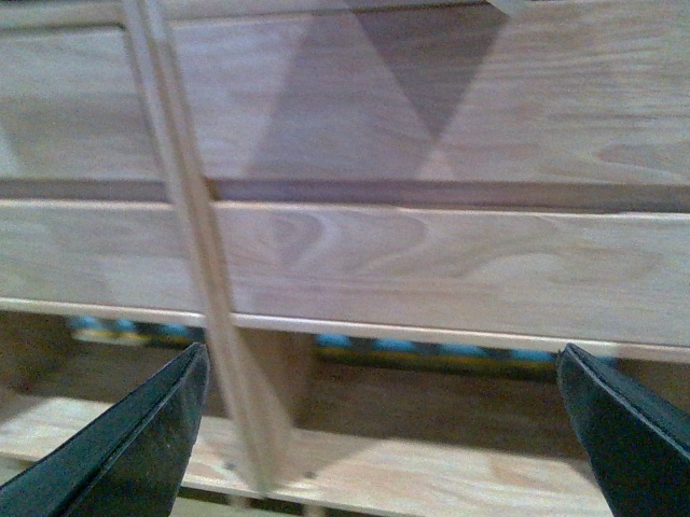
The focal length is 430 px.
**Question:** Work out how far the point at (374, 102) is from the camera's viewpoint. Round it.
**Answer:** 35 centimeters

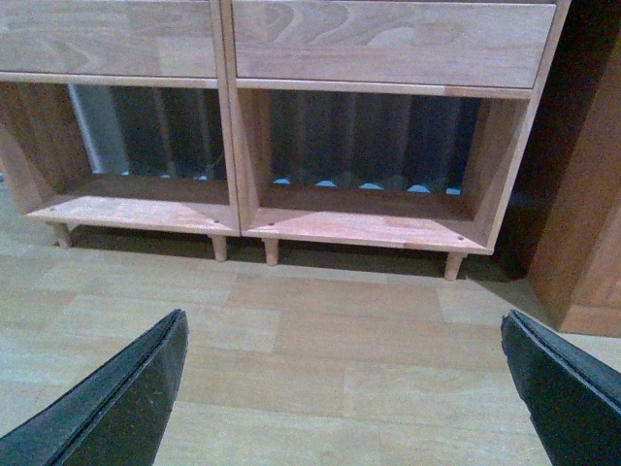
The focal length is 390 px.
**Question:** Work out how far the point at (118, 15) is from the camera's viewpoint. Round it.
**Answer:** 72 centimeters

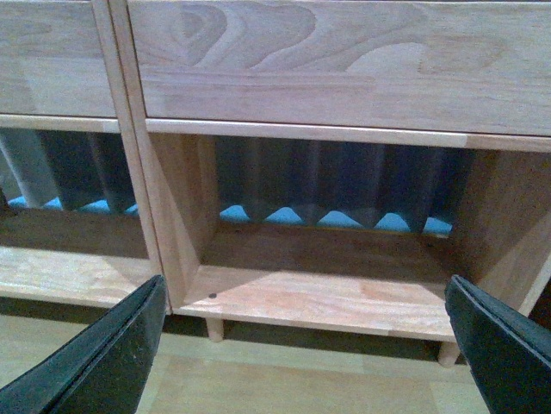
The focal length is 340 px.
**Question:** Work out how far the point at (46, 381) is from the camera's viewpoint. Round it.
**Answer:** 6 centimeters

